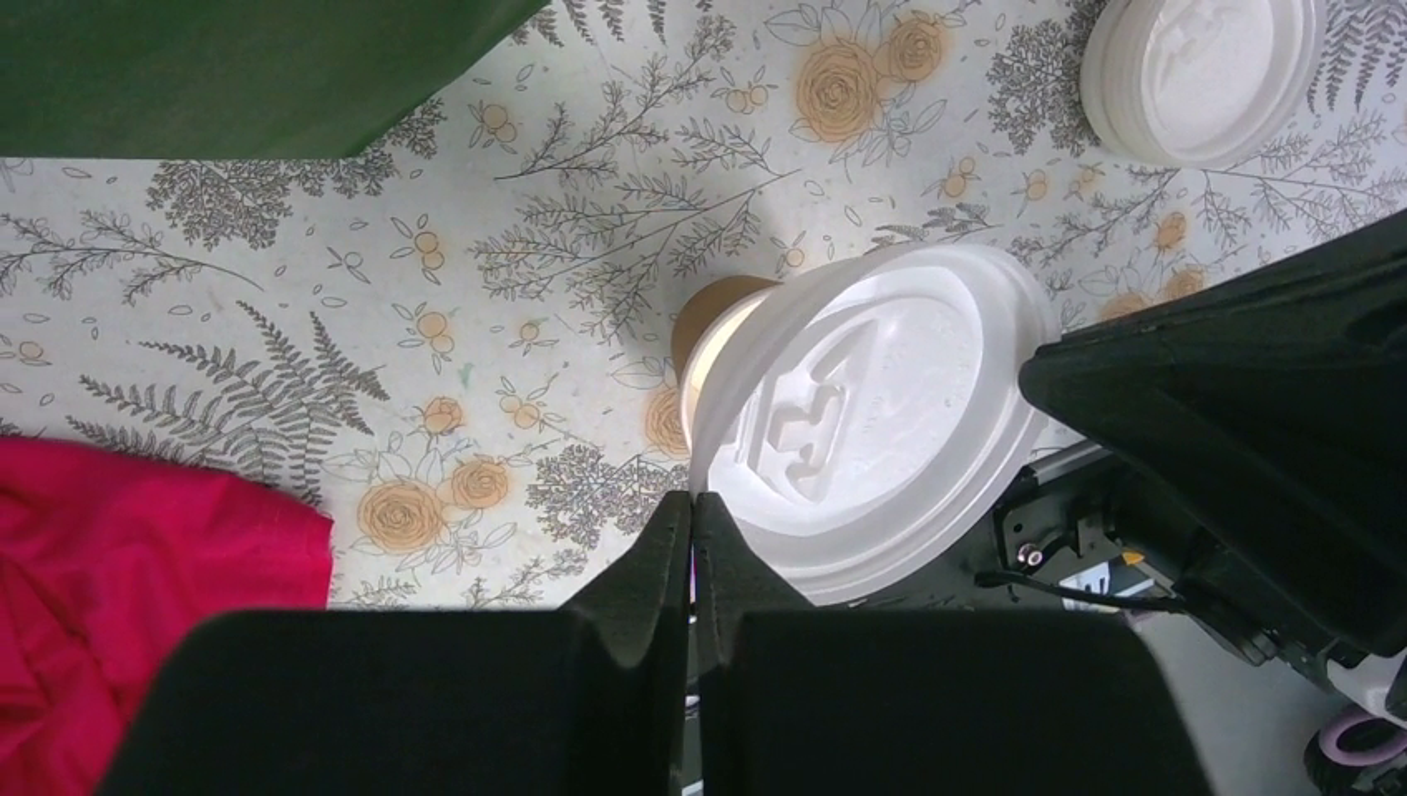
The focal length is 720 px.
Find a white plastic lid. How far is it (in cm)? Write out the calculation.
Position in the image: (1198, 65)
Edges: (1082, 83), (1306, 83)
Size in the image = 1306 - 1082 = 224 px
Physical size ≈ 10.4 cm
Depth = focal length · physical size / size in the image = 720 · 10.4 / 224 = 33.4 cm
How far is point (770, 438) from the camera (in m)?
0.16
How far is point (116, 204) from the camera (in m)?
0.28
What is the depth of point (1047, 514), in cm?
43.3
